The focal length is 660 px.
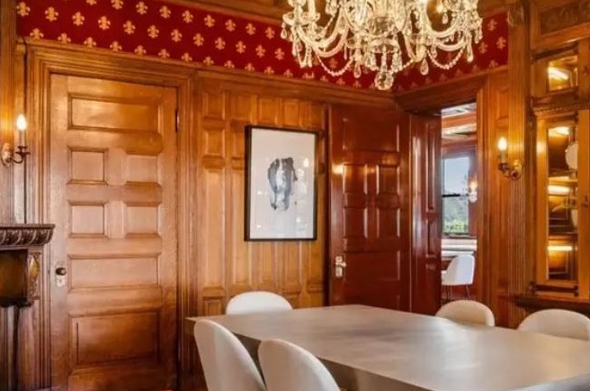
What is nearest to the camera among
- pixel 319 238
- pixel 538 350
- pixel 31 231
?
pixel 538 350

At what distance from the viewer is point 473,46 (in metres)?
5.17

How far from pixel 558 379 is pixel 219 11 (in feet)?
13.3

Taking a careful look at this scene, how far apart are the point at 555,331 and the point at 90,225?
3.14 m

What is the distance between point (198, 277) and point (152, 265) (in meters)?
0.37

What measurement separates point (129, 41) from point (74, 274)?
1.71m

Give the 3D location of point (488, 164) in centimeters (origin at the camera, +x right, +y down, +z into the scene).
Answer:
(150, -24, 503)

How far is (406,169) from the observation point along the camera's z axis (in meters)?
5.96

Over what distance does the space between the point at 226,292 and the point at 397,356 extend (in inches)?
114

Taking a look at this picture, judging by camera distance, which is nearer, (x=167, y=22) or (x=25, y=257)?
(x=25, y=257)

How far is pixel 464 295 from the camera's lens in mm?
9192

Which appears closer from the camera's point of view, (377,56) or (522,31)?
(522,31)

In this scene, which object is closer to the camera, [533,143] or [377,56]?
[533,143]

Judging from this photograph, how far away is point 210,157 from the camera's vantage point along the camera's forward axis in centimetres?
513

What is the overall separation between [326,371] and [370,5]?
5.28ft

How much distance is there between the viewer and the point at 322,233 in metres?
5.61

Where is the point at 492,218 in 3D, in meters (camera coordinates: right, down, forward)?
(1.51, 0.18, 4.97)

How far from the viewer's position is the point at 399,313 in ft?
11.9

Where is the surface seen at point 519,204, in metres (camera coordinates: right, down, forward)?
(1.64, 0.07, 4.73)

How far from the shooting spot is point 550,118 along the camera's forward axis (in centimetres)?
458

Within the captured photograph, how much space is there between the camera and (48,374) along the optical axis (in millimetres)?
4439

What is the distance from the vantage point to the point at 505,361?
89.6 inches

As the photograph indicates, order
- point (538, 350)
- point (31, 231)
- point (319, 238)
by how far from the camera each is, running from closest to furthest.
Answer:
point (538, 350) → point (31, 231) → point (319, 238)
